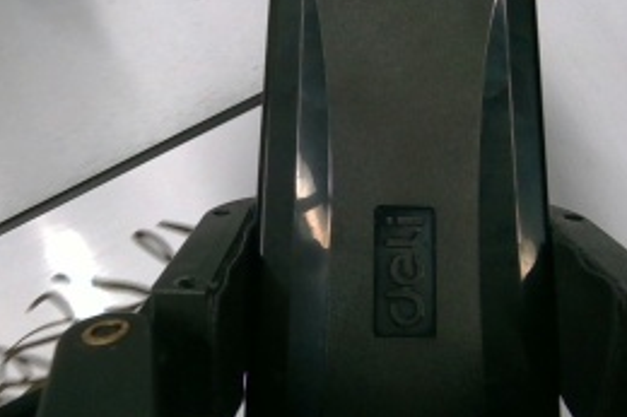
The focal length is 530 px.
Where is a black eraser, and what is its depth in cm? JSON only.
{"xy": [403, 208], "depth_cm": 7.6}
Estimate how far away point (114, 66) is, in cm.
15.9
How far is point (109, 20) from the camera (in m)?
0.164
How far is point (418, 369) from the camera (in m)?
0.073
